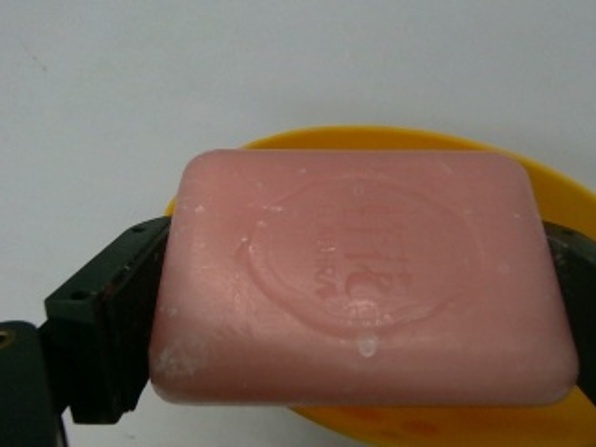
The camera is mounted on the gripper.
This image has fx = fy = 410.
the spot at x=56, y=364 camera range = 6.6 cm
camera distance difference the spot at x=73, y=135 vs the yellow dish @ x=587, y=224 = 14.0 cm
lens-to-spot at x=550, y=202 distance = 8.1 cm
the spot at x=583, y=121/the spot at x=34, y=237 farther from lens = the spot at x=34, y=237
the yellow dish @ x=587, y=224 → the spot at x=583, y=121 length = 9.7 cm
the spot at x=449, y=159 depth (from camera) = 8.5 cm
